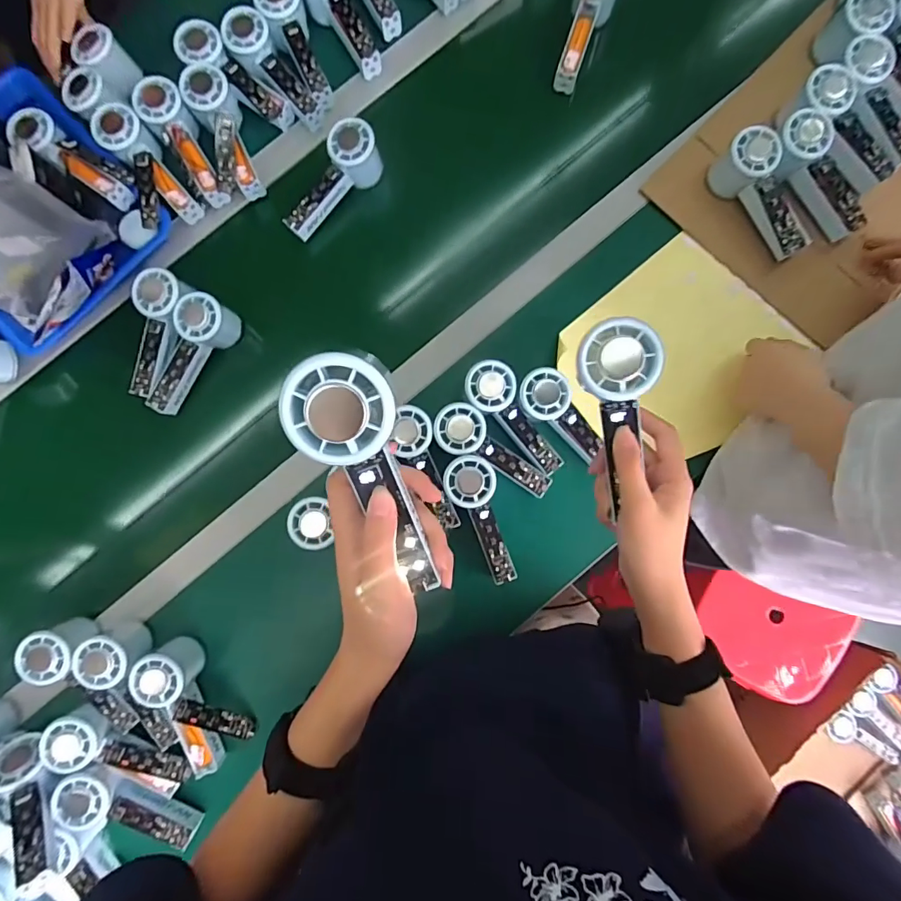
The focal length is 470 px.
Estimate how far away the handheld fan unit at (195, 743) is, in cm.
53.5
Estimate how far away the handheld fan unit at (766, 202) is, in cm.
55.9
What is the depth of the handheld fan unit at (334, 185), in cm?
59.8
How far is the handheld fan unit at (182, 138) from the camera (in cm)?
59.5
